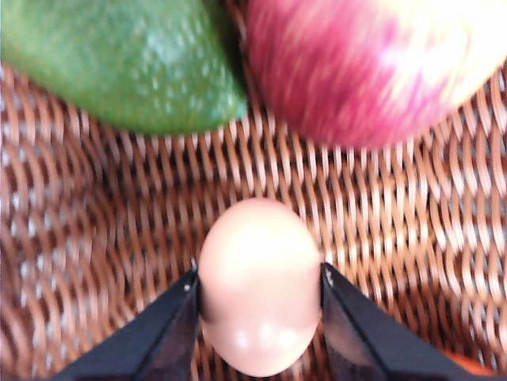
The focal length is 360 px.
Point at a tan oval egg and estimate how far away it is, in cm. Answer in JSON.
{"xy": [259, 261], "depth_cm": 10.8}
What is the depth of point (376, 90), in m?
0.080
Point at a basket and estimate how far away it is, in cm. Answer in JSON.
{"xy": [109, 210], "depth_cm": 14.1}
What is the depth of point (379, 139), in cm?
9.9
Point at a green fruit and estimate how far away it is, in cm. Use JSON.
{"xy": [152, 67], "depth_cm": 9.4}
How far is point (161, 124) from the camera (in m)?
0.105
